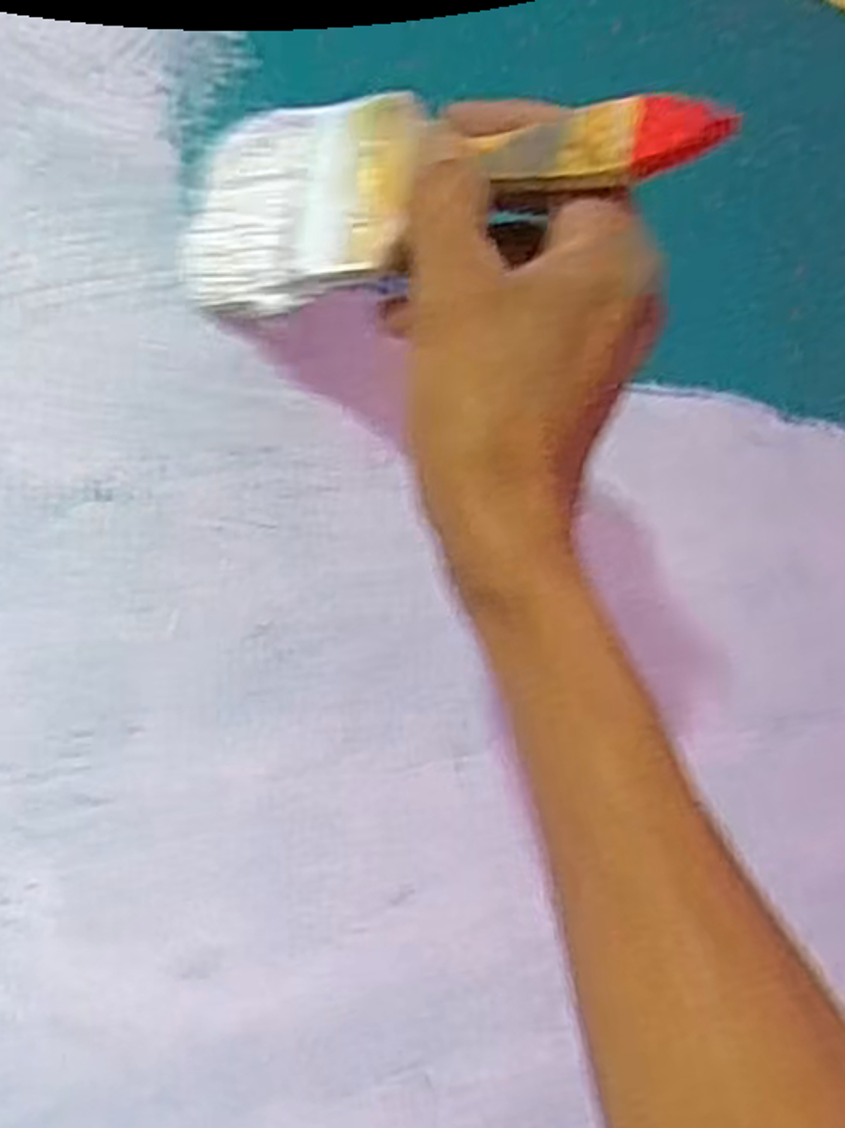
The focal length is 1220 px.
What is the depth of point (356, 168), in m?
0.350
